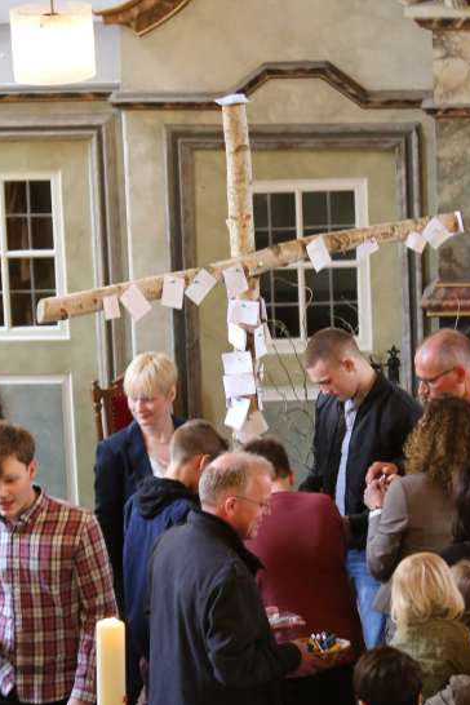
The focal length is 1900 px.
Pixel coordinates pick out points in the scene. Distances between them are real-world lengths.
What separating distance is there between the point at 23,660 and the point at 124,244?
7150 millimetres

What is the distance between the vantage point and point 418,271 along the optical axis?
39.5ft

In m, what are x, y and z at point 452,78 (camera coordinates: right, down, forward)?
(1.23, -1.54, 10.80)

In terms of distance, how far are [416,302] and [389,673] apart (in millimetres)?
8038

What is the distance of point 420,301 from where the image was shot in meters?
11.2

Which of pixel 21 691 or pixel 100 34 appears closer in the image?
pixel 21 691

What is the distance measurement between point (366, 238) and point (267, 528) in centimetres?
313

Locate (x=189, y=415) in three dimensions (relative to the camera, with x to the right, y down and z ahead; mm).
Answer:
(-297, 405, 12289)

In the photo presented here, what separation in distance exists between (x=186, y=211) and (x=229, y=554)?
281 inches

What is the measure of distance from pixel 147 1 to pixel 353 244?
11.1ft

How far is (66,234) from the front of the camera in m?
12.7

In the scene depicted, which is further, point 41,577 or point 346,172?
point 346,172

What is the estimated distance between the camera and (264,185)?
1215 cm

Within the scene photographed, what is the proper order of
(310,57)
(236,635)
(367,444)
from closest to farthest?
(236,635) → (367,444) → (310,57)

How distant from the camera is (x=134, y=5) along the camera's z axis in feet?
38.5

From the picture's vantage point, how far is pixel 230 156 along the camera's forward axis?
9.16 meters

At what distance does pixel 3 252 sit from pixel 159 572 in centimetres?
757

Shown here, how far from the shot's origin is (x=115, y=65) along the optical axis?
43.7 ft

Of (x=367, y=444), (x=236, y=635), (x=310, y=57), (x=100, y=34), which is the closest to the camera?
(x=236, y=635)

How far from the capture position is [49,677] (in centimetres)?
559

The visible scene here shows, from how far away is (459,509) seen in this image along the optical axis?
569cm

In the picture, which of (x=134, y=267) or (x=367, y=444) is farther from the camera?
(x=134, y=267)

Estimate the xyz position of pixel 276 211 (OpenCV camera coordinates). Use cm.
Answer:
(27, -91, 1230)
